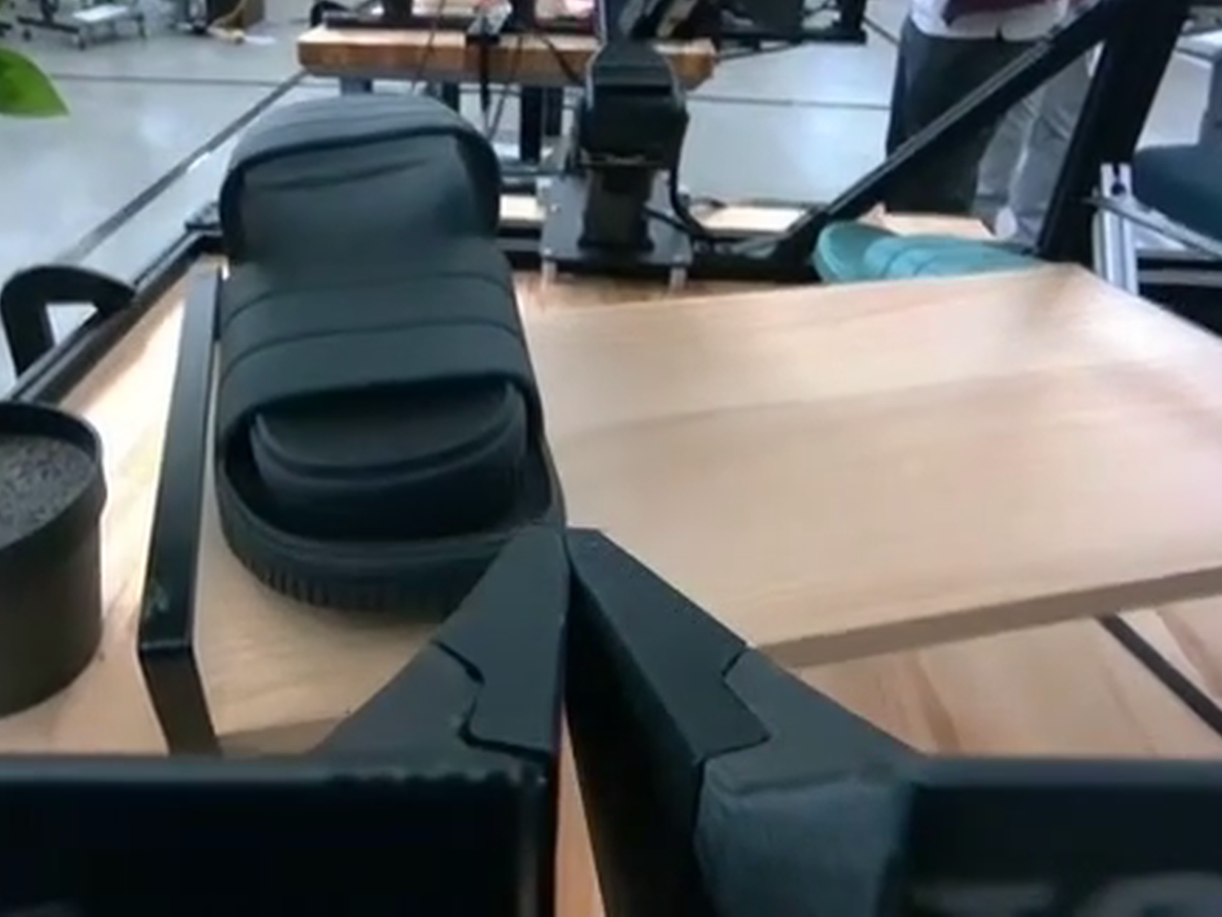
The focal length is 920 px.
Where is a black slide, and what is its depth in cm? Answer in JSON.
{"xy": [382, 450], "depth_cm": 22.5}
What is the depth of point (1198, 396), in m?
0.332
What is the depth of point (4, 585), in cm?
34.4
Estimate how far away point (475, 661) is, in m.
0.071
